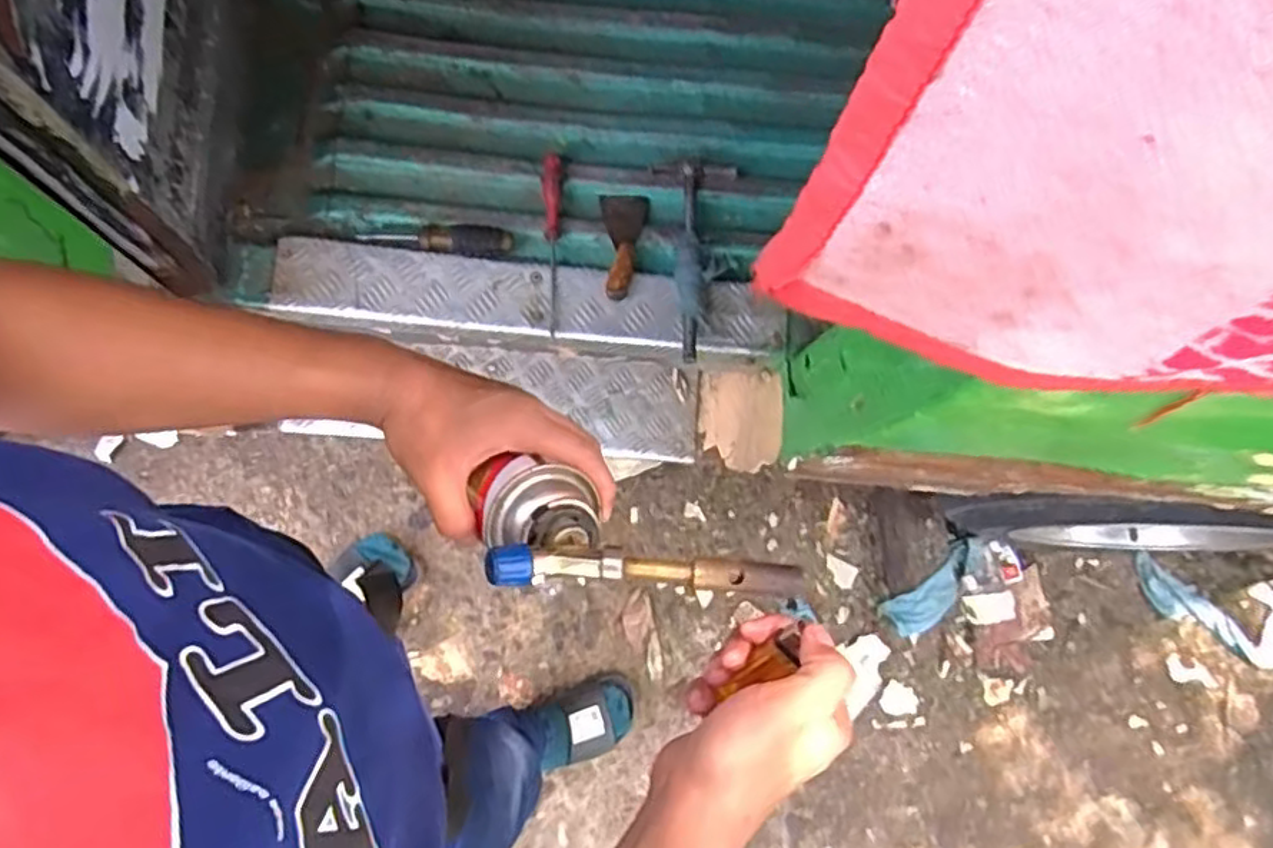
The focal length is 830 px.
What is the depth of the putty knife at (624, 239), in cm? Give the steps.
Opposite edges: (624, 196), (624, 298)
Physical size parallel to the image plane ≈ 12.0 cm
Size in pixels = 298 - 196 = 102 px
Depth = focal length × physical size / size in pixels = 830 × 12.0 / 102 = 97.6 cm
